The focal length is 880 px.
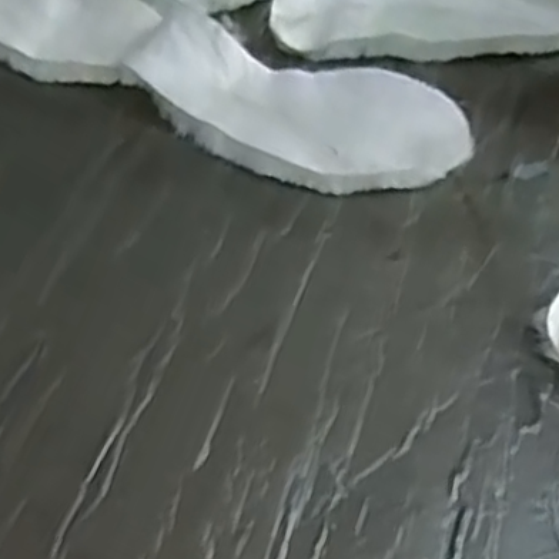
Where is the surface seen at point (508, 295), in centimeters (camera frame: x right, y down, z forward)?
(13.1, 0.9, 49.9)

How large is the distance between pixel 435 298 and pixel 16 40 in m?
0.357

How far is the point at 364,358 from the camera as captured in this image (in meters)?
0.482

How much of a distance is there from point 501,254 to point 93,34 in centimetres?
33.5

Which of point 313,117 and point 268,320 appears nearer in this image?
point 268,320

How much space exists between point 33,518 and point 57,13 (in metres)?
0.384

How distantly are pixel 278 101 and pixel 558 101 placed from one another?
188 mm

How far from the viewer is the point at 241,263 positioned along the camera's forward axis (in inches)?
20.73

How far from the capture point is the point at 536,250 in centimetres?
51.9

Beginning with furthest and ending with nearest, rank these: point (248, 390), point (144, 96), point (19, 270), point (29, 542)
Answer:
point (144, 96) → point (19, 270) → point (248, 390) → point (29, 542)

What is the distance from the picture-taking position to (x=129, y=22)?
0.648 m

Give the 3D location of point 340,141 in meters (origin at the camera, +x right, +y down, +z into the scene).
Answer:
(0.038, -0.087, 0.555)

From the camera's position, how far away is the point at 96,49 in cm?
63.2

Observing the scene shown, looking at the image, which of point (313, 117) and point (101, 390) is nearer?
point (101, 390)

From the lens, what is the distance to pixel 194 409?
0.467 m

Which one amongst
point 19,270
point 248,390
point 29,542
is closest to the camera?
point 29,542

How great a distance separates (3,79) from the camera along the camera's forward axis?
63.0cm

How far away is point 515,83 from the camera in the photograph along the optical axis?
0.603m

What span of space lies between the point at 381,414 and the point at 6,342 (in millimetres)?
215

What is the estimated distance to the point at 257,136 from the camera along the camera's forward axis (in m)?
0.565

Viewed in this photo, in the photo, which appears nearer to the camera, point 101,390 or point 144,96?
point 101,390

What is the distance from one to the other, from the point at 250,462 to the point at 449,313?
0.143 meters

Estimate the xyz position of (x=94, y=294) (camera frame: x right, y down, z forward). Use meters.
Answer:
(-0.108, 0.009, 0.519)
